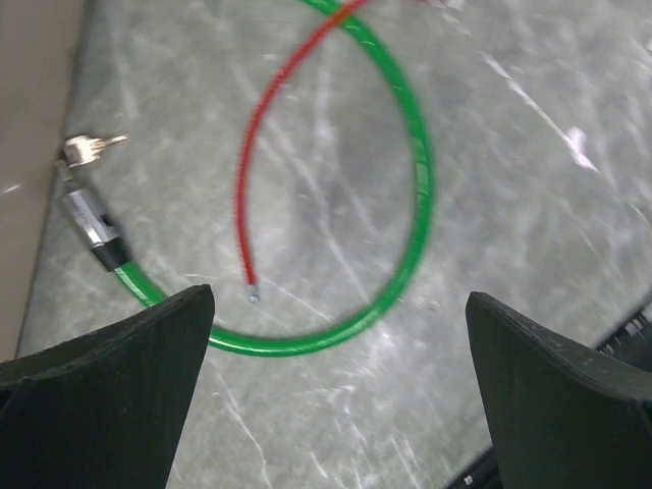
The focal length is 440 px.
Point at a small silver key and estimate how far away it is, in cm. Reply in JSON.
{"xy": [84, 147], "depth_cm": 30.0}
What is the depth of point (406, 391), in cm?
34.6
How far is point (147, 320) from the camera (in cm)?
10.7
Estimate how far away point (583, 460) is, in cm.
7.3
